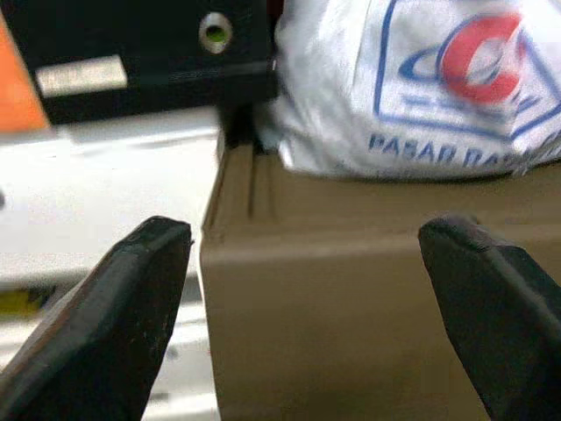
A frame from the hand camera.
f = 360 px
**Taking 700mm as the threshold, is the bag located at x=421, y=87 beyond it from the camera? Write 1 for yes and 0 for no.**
0

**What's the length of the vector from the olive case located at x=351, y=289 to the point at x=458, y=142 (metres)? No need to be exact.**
0.16m

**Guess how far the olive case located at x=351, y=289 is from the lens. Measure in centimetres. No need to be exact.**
23cm

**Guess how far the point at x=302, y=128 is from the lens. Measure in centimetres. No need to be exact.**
34cm

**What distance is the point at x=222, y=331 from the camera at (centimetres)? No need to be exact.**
24cm

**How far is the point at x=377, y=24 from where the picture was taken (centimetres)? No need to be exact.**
28cm

